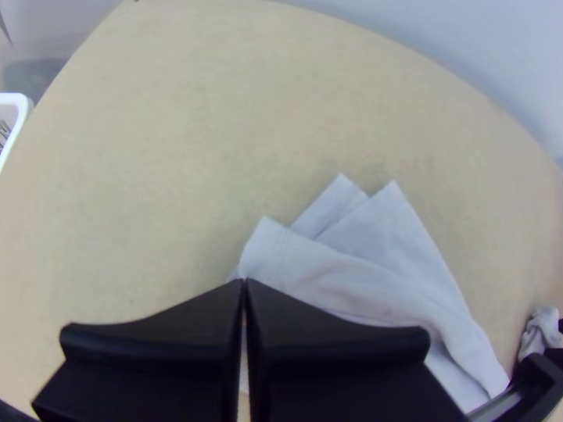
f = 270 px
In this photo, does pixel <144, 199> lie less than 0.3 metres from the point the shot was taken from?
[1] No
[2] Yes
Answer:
2
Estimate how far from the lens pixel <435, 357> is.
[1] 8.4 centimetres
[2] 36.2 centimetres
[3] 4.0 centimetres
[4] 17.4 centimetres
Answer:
4
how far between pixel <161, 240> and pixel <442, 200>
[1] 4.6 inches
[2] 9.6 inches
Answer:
2
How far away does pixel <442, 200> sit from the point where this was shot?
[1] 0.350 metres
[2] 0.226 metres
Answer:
2
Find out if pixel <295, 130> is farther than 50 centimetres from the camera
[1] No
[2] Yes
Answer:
1
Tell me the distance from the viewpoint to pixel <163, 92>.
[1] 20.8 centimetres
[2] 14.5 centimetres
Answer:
1
